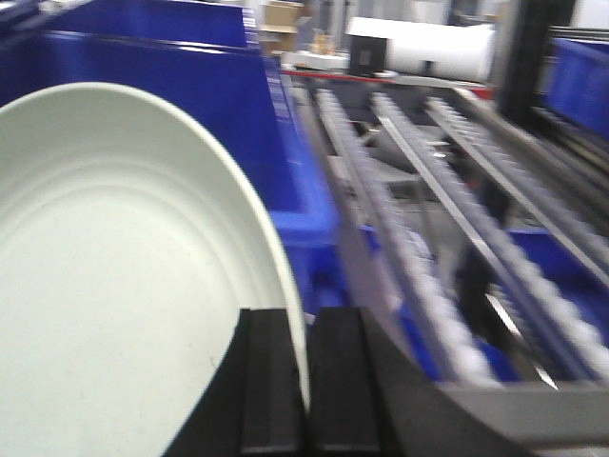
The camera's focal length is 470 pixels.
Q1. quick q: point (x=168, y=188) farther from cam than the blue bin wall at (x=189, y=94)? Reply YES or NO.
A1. NO

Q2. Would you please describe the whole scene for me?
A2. A pale, rounded object like a plate or bowl fills much of the left side, close to the camera, with dark gripper parts at the bottom. Behind it, out of focus, are blue bin-like surfaces and a set of long metal rails running into the background. A white object is visible near the top.

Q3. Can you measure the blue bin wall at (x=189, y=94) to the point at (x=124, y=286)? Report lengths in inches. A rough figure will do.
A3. 22in

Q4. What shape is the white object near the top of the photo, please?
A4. Roughly a cylinder lying on its side.

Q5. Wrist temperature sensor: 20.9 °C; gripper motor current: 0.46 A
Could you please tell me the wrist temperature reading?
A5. The wrist temperature reading is 20.9 °C.

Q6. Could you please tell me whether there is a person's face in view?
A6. No, there isn't.

